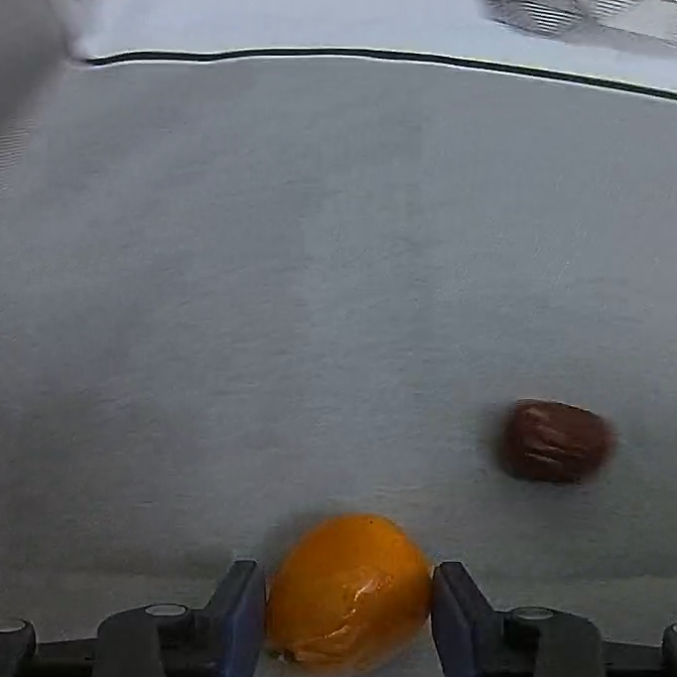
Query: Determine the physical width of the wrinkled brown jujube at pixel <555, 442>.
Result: 2.3 cm.
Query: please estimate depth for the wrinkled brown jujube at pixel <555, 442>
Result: 19.7 cm.
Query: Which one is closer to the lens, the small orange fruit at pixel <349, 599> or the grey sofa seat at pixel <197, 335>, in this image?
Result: The small orange fruit.
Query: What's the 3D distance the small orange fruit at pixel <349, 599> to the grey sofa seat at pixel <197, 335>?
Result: 10.8 cm.
